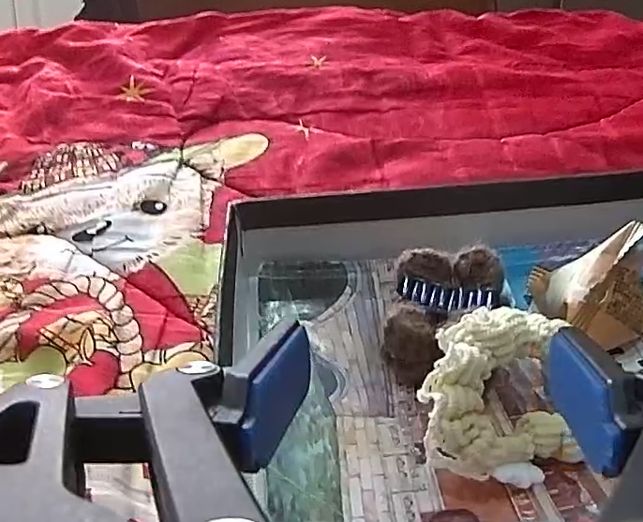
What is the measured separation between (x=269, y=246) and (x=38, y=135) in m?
0.218

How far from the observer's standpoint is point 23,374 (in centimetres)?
27.3

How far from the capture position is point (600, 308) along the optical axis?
240 mm

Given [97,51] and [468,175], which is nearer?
[468,175]

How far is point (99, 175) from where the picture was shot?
1.273 ft

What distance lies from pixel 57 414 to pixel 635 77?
49.9 cm

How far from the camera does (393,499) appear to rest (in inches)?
8.51

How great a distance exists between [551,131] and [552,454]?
254mm

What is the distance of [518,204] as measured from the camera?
304 mm

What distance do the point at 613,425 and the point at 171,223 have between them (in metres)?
0.284

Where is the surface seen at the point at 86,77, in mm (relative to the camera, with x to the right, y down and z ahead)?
(-179, -130, 488)

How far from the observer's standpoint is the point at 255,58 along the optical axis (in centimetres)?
50.6

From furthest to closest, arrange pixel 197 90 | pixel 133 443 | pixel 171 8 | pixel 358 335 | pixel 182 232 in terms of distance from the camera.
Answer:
pixel 171 8
pixel 197 90
pixel 182 232
pixel 358 335
pixel 133 443

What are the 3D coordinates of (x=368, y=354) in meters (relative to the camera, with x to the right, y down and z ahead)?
(0.018, 0.036, 0.266)

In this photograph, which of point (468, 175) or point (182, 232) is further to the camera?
point (468, 175)

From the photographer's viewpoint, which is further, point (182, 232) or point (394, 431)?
point (182, 232)

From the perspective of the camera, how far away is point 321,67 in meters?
0.484

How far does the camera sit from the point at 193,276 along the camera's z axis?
0.316 m

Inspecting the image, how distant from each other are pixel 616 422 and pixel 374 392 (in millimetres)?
162

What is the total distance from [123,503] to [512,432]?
132 mm

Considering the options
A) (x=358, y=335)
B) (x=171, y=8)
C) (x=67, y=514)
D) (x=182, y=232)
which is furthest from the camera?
(x=171, y=8)

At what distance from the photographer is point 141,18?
0.710 m

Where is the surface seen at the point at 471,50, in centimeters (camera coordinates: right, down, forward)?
(11.5, -16.3, 51.4)
